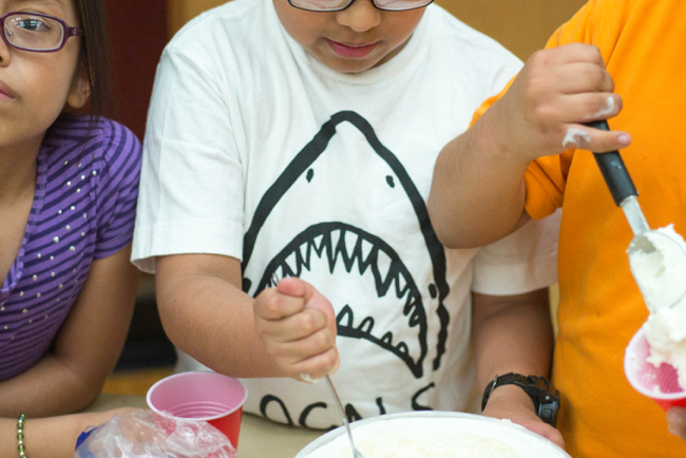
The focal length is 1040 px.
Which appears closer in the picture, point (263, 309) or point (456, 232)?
point (263, 309)

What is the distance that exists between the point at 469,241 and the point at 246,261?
29 cm

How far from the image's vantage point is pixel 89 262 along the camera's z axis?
138 cm

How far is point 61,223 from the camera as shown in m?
1.34

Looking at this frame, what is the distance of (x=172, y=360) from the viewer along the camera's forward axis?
9.52 feet

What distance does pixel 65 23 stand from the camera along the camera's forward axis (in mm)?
1294

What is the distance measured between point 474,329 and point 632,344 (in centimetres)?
54

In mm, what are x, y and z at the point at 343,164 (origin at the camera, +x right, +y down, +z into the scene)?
(1, -85, 1347)

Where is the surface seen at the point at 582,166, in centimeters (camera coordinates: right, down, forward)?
(28, -7, 120)

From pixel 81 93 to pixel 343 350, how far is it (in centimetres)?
48

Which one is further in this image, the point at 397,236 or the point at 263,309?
the point at 397,236

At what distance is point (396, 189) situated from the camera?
4.39 feet

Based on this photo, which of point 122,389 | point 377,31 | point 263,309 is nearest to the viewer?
point 263,309

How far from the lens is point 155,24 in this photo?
286 cm

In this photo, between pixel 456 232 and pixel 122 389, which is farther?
pixel 122 389

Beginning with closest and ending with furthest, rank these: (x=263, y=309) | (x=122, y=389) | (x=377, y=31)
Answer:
1. (x=263, y=309)
2. (x=377, y=31)
3. (x=122, y=389)

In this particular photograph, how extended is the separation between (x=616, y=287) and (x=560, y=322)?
4.9 inches

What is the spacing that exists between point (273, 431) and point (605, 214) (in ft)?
1.63

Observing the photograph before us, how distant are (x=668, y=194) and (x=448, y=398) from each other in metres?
0.45

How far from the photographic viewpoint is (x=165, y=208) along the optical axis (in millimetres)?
1284

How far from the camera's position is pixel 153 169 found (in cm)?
132

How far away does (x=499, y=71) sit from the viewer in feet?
4.61

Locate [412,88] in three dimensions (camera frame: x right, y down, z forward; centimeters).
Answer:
(9, -19, 137)
